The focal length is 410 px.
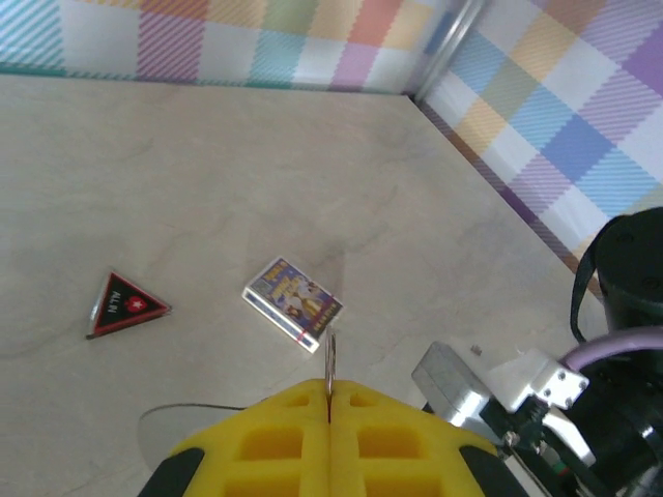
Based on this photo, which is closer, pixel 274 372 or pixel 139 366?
pixel 139 366

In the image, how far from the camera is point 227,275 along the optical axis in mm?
406

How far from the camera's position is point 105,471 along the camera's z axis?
0.269 m

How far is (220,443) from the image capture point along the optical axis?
0.065m

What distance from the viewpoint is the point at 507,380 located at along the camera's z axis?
0.570 ft

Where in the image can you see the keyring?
(329, 357)

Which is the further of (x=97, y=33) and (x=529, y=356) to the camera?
(x=97, y=33)

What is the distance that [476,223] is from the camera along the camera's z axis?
0.659 metres

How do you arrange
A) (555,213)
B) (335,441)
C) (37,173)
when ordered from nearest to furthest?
1. (335,441)
2. (37,173)
3. (555,213)

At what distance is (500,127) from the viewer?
81.7cm

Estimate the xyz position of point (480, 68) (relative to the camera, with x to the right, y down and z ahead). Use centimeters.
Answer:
(31.6, -37.1, 82.6)

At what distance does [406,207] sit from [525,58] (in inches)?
16.39

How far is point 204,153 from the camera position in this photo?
0.508 metres

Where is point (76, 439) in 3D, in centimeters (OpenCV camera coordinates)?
(-17.0, 12.9, 27.4)

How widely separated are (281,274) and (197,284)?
81 mm

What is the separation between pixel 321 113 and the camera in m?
0.687

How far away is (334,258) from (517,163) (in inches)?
20.66

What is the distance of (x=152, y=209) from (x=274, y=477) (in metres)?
0.409
